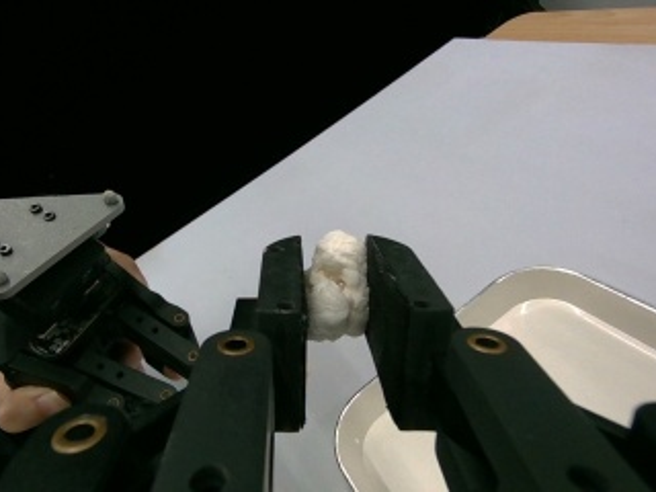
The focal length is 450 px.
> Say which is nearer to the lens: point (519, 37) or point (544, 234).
point (544, 234)
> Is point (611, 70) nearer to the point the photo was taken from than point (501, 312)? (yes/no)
no
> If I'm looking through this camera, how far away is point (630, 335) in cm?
roughly 21.1cm
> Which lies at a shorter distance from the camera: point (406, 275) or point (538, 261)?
point (406, 275)
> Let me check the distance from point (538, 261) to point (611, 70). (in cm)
roughly 20.8cm
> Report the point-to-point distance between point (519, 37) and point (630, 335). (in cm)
roughly 39.9cm
